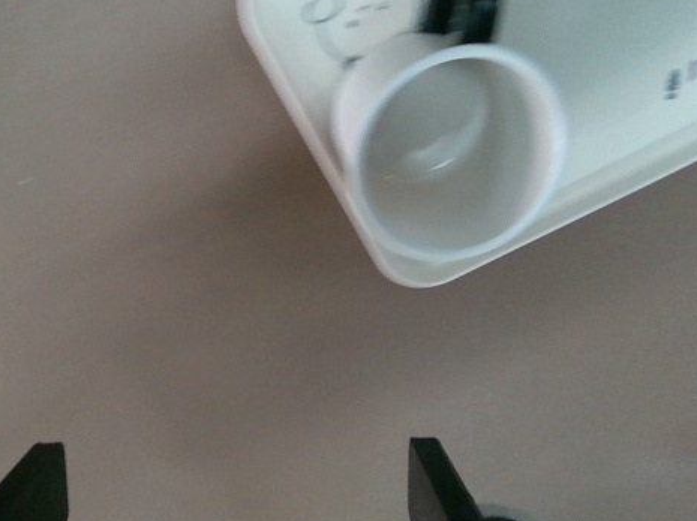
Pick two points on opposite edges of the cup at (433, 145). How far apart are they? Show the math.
Real size ≈ 9.5 cm
Edge pixels: (343, 171), (563, 110)
Size in pixels = √((563 − 343)² + (171 − 110)²) = 228 px
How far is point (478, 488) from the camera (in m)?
0.453
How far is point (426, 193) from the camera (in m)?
0.329
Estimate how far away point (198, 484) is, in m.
0.436
